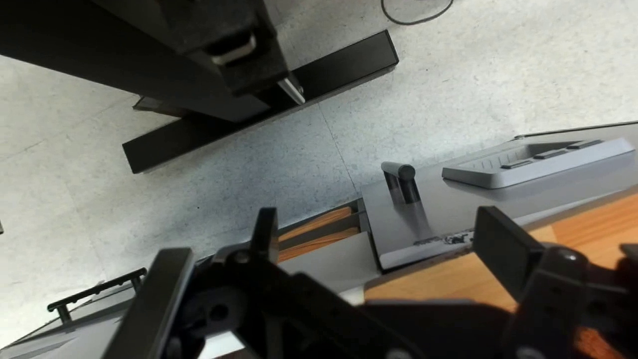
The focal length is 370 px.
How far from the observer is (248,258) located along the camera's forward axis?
11.2 cm

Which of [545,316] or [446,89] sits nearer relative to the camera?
[545,316]

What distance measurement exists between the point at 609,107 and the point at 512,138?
19.5 centimetres

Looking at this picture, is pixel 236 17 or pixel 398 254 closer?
pixel 236 17

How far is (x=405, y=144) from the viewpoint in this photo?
776mm

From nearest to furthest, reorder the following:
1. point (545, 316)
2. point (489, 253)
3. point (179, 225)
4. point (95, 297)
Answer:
point (545, 316), point (489, 253), point (95, 297), point (179, 225)

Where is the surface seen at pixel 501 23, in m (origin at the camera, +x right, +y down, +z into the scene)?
(0.372, -0.317, 0.742)

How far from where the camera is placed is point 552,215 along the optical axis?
0.202 metres

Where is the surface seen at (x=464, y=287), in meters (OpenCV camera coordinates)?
(0.080, 0.059, 0.199)

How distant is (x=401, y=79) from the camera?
770mm

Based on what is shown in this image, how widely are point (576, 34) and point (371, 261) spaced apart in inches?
29.85

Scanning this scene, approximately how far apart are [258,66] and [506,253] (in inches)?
4.18

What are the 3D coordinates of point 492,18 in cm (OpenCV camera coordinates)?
(35.3, -32.7, 74.3)

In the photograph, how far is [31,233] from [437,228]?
992mm

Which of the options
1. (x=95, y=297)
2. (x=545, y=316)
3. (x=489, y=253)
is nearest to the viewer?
(x=545, y=316)

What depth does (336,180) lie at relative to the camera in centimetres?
79.3

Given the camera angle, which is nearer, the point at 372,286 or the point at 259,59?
the point at 259,59

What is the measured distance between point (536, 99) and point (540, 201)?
62.1 centimetres

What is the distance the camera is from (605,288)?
0.329ft

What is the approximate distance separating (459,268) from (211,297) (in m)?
0.146

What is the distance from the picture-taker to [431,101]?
0.766 metres

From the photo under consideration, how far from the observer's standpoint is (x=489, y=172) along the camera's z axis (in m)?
0.323

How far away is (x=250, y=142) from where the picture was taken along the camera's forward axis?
31.87 inches
